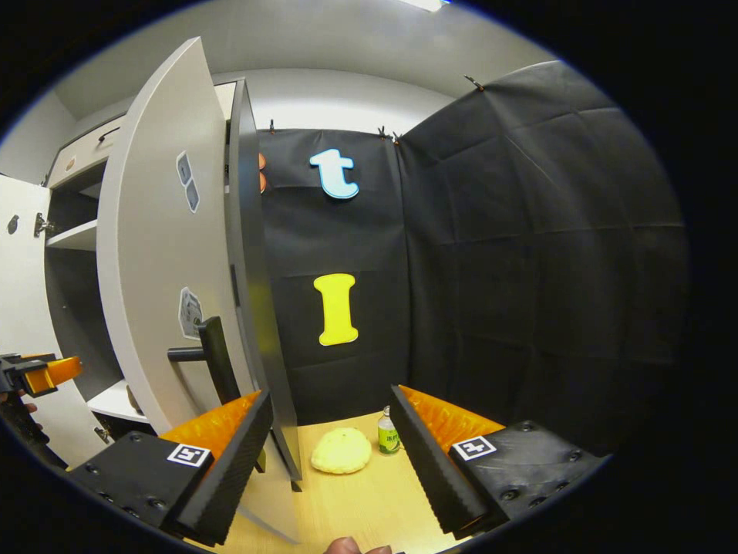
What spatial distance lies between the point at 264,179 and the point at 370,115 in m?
0.76

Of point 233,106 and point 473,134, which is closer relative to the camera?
point 233,106

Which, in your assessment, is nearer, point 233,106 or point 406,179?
point 233,106

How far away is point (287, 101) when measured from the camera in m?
0.92

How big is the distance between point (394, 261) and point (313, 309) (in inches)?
16.55

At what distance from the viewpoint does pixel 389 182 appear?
1.09 metres

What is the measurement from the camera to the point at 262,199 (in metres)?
0.86

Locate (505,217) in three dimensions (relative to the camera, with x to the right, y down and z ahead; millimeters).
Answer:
(426, -204, 656)

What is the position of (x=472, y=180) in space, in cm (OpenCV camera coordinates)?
(36.9, -36.8, 74.0)

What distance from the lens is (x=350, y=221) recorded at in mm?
1011

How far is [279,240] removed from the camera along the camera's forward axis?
0.89 metres

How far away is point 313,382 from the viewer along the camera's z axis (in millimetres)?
937

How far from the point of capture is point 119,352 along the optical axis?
0.07m

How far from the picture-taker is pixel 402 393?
128 mm

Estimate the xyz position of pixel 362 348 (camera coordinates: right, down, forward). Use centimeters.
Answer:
(-1.9, 34.8, 102.7)

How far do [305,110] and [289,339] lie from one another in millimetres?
1258

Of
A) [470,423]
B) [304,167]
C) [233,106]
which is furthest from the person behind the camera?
[304,167]

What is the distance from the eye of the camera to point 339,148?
1.01 metres

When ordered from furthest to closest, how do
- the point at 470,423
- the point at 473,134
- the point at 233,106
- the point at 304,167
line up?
the point at 304,167 > the point at 473,134 > the point at 233,106 > the point at 470,423

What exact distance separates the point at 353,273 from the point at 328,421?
788 mm

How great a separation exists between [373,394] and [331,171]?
116.3 cm

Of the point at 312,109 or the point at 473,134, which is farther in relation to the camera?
the point at 312,109

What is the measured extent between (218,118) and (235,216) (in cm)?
19.4
